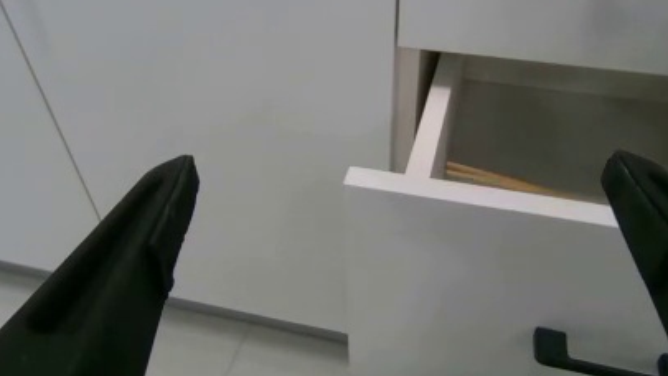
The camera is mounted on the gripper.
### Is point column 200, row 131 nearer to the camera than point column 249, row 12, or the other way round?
Point column 249, row 12

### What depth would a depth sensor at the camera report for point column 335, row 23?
456mm

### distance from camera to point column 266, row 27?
477mm

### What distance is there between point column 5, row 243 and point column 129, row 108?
392mm

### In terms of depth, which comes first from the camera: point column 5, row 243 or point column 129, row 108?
Point column 129, row 108

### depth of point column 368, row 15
445mm

